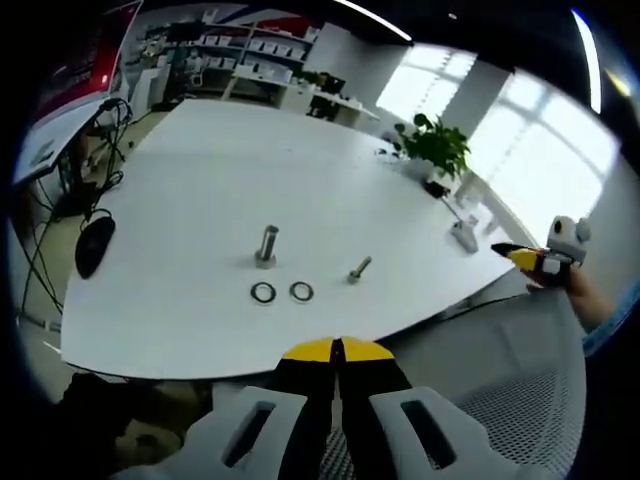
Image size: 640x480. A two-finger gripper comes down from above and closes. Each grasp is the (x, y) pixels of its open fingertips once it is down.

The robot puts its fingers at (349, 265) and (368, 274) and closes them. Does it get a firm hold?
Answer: Yes

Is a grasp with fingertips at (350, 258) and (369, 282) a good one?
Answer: Yes

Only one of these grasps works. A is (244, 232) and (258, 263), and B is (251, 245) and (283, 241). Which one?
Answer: B

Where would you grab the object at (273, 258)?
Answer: [[257, 243], [279, 245]]

